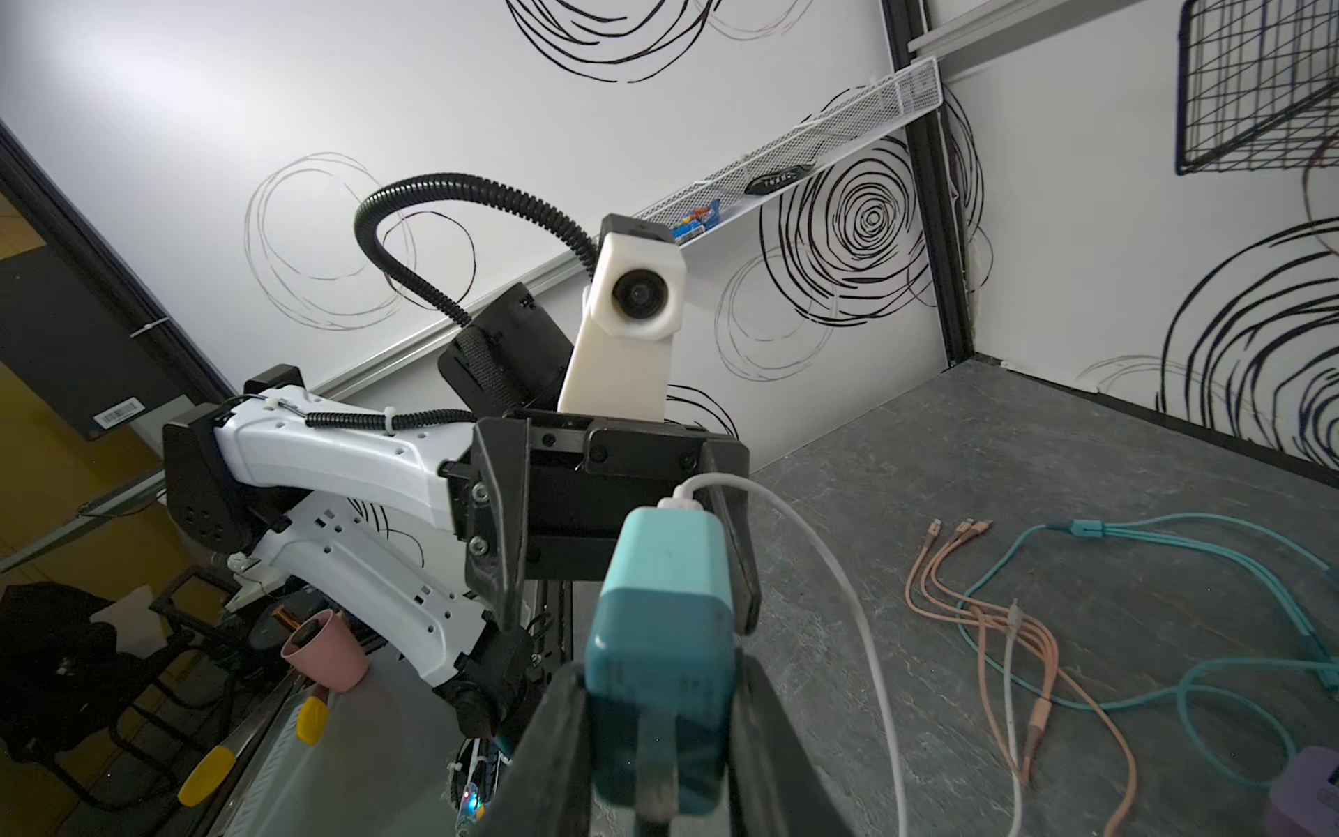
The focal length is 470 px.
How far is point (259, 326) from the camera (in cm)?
62.5
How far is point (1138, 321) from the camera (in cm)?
53.1
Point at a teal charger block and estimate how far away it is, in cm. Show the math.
Position in the image: (662, 632)
Endpoints: (585, 652), (735, 666)
Size in pixels = sqrt((735 - 585)^2 + (666 - 652)^2) = 151 px
Actual size ≈ 2.6 cm
Distance from the camera = focal length * actual size / size in pixels = 470 * 2.6 / 151 = 8.1 cm
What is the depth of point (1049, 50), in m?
0.50
